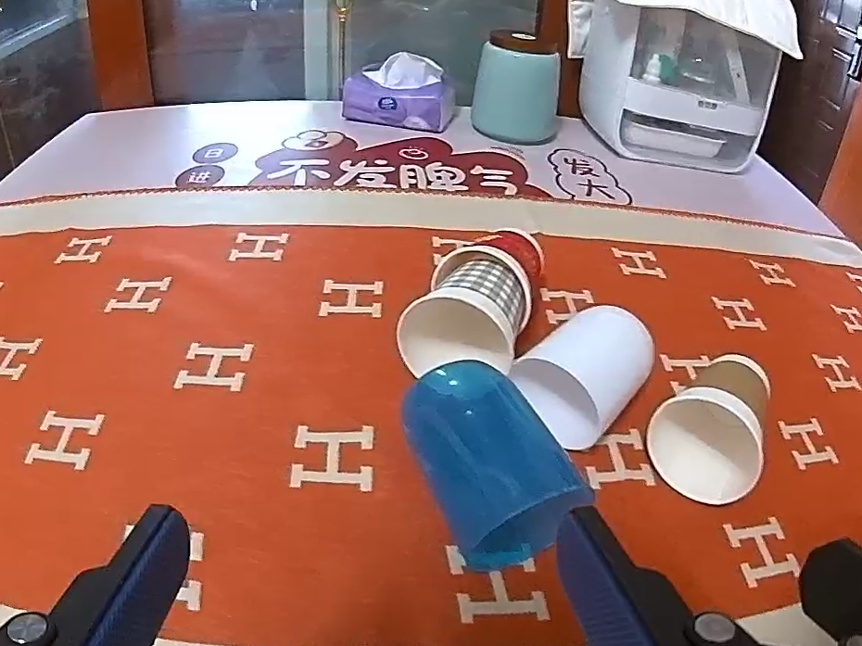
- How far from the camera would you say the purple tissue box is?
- ~671 millimeters.
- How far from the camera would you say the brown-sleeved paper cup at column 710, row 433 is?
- ~293 millimeters.
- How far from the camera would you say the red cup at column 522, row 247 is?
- ~388 millimeters.
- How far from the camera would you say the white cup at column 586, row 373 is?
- ~301 millimeters.
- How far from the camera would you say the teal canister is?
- ~627 millimeters.
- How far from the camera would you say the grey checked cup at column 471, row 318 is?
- ~329 millimeters.
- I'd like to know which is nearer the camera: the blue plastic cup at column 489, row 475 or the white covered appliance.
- The blue plastic cup.
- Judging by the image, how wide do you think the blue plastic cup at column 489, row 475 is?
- ~64 millimeters.
